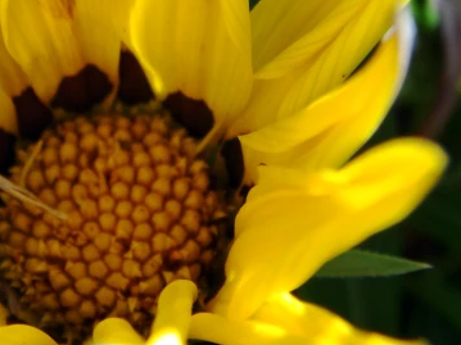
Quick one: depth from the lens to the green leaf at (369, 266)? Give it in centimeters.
Approx. 11.3 centimeters
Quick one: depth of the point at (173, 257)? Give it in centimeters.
Approx. 12.6 centimeters
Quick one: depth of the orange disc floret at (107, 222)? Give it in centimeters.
Approx. 12.8 centimeters
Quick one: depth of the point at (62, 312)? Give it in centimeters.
Approx. 12.7 centimeters
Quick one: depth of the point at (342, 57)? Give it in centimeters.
Approx. 11.3 centimeters
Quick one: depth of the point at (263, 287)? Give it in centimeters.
Approx. 10.6 centimeters
